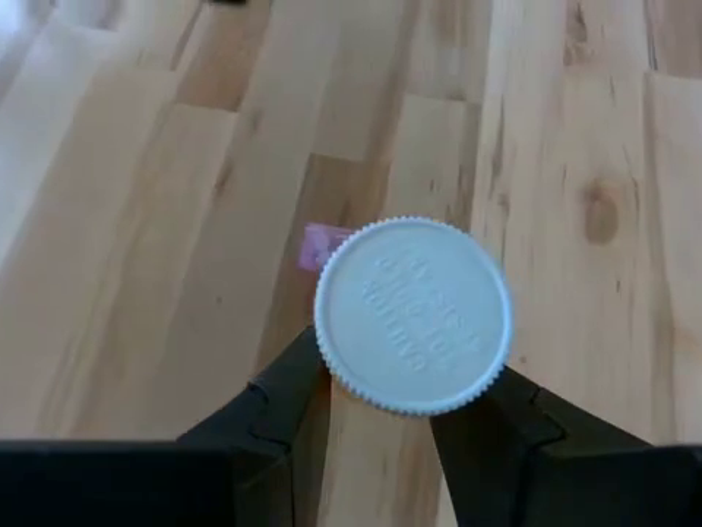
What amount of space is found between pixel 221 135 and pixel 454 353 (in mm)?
225

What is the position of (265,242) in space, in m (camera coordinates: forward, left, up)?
(0.236, 0.043, 0.011)

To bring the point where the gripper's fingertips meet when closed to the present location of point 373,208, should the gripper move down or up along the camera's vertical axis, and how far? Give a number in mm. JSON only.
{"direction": "up", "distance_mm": 48}

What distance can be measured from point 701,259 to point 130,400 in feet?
0.92

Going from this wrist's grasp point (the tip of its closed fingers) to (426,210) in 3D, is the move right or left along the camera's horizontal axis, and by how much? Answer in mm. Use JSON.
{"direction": "right", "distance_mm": 30}

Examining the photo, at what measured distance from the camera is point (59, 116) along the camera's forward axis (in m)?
0.26

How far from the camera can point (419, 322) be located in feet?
0.22

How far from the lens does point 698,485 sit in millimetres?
37

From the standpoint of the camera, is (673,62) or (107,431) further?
(673,62)

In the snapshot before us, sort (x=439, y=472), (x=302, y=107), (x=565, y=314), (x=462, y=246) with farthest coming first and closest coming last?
(x=302, y=107) > (x=565, y=314) > (x=439, y=472) > (x=462, y=246)

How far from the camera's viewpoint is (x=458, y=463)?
85 mm

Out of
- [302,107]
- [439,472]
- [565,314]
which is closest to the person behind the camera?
[439,472]

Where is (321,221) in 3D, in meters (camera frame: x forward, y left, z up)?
(0.239, 0.015, 0.021)

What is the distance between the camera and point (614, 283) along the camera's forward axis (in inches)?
9.07

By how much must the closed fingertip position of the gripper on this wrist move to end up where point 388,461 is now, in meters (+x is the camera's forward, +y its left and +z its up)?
(0.092, -0.008, -0.065)

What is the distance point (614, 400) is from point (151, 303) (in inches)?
8.57

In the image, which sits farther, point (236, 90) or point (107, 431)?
point (236, 90)

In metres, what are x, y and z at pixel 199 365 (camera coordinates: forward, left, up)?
(0.215, 0.069, -0.046)

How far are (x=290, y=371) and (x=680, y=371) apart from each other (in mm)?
213

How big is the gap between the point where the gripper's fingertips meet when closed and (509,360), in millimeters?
128

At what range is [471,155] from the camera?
25.5 cm

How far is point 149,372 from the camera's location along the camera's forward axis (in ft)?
0.70

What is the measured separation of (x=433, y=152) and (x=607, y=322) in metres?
0.12

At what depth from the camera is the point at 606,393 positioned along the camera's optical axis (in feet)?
0.70

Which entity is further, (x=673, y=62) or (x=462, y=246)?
(x=673, y=62)

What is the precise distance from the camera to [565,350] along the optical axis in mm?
219

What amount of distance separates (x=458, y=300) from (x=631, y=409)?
0.621ft
